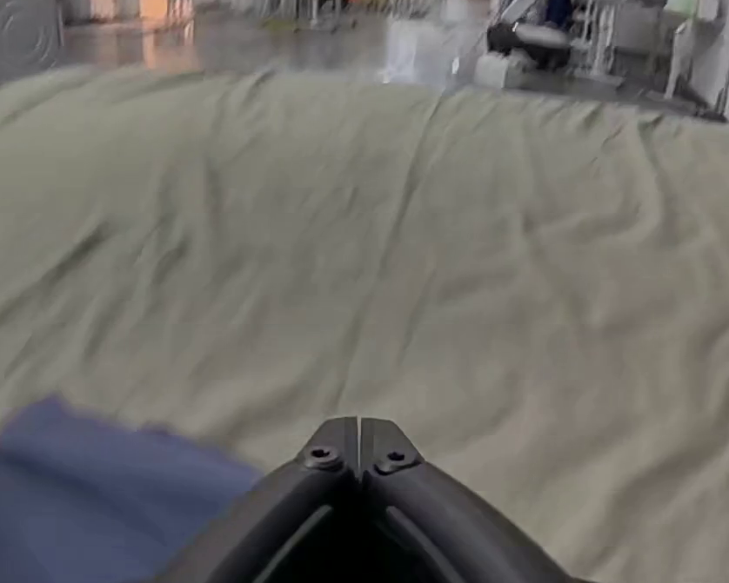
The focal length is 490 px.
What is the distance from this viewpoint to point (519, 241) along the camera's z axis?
0.448m

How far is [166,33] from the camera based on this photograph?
5012 millimetres

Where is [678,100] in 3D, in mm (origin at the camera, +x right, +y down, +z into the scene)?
(2486, -1411, 3165)

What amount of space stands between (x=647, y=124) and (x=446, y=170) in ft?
1.743

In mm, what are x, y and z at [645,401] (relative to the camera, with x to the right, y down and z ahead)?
(182, 78, 288)

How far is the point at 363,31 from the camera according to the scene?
16.336 feet

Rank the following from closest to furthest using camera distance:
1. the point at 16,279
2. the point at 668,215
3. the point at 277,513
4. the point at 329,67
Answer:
the point at 277,513 → the point at 16,279 → the point at 668,215 → the point at 329,67

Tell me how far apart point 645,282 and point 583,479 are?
227mm

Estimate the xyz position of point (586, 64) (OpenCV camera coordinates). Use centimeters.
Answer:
(202.6, -198.0, 382.2)

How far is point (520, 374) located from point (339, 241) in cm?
20.1

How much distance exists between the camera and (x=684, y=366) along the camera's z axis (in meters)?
0.311

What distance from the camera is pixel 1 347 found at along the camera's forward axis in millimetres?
293

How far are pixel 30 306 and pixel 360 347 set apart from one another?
0.258m

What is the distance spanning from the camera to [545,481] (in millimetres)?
245

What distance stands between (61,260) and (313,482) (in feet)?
1.304

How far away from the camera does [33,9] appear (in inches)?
77.40

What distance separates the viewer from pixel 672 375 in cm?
30.5

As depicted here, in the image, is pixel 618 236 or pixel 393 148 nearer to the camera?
pixel 618 236

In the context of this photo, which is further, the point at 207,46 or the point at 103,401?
the point at 207,46

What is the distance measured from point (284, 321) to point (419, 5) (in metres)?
6.910

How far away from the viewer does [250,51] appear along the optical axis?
4105mm

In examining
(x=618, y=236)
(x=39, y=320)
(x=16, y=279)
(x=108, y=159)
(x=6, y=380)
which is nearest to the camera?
(x=6, y=380)

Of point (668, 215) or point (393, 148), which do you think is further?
point (393, 148)
